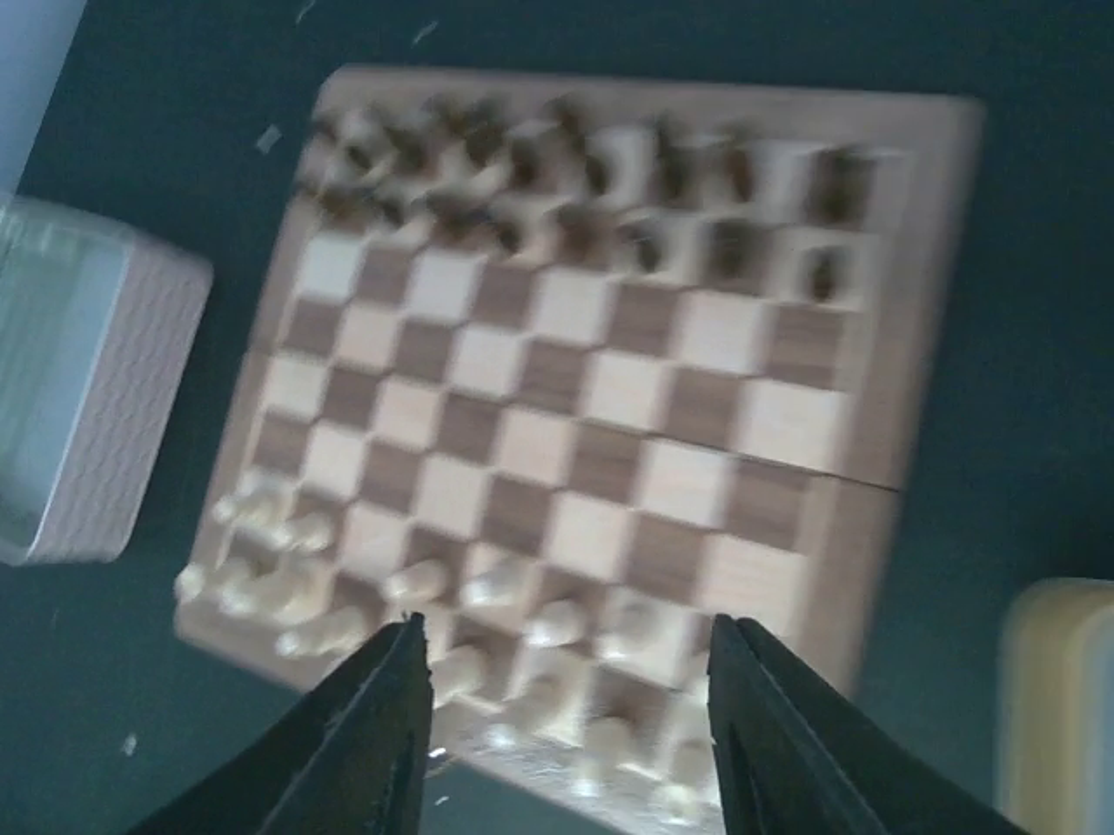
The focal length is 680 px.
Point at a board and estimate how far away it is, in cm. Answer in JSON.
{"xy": [585, 366], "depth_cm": 27.1}
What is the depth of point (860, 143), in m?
0.248
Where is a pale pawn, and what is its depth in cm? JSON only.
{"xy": [458, 674], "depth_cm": 26.0}
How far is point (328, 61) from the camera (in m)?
0.371
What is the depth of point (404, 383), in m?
0.298
